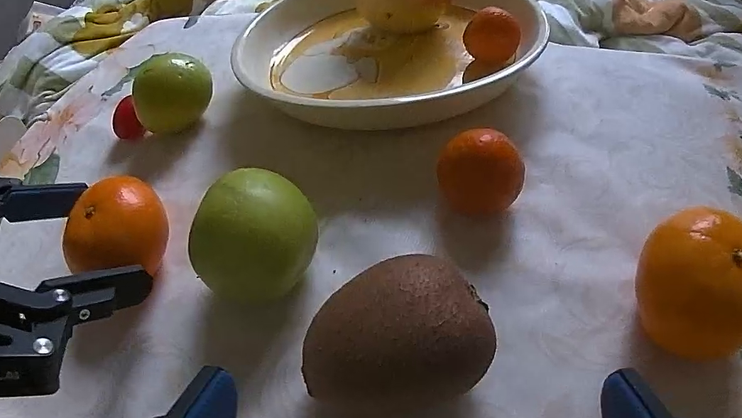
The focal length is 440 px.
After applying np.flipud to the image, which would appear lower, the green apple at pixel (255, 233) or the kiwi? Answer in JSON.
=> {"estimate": "the green apple"}
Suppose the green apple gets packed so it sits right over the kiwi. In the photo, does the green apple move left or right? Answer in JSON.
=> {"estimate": "right"}
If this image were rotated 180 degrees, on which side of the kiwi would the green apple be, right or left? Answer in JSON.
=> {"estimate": "right"}
